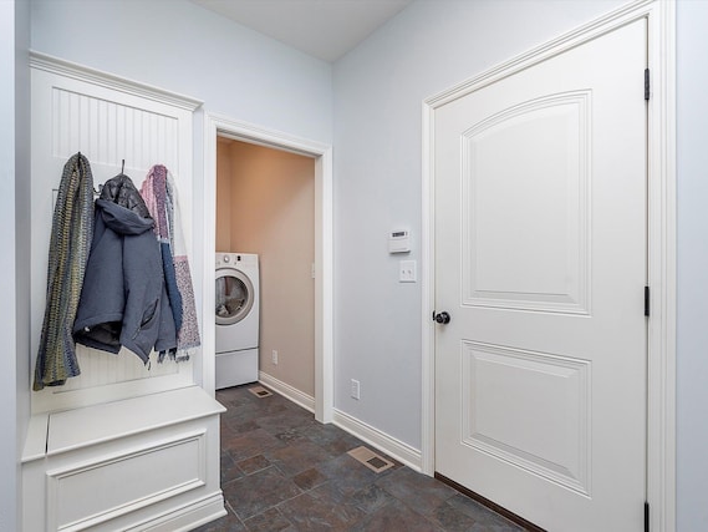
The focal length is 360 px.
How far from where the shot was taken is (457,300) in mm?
1829

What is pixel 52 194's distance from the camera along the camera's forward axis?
1.59 metres

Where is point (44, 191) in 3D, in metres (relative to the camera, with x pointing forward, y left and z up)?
(1.57, 1.38, 0.33)

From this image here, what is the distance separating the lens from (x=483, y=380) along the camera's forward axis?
1.73 metres

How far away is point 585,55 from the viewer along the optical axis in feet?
4.58

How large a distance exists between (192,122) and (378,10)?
1263 mm

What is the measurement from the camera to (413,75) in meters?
2.05

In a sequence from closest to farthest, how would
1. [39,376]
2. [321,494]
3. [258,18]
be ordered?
[39,376], [321,494], [258,18]

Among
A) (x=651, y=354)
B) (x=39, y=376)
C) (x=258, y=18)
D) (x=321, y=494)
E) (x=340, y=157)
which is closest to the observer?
(x=651, y=354)

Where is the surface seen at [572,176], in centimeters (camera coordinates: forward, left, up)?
(143, -85, 35)

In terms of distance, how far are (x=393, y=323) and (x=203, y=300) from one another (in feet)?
3.67

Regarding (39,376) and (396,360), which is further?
(396,360)

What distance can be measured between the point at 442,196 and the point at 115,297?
161cm

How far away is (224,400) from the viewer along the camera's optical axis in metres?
3.00

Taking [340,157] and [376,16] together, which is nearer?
[376,16]

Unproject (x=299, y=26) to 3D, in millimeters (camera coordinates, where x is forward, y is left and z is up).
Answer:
(2243, 343, 1487)

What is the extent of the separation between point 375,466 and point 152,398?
4.10ft

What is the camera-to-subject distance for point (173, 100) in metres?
1.93

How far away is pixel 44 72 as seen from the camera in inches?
62.2

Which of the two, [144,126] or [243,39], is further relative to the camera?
[243,39]

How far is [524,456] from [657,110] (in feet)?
4.62

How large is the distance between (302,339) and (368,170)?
4.88 feet

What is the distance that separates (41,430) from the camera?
142cm
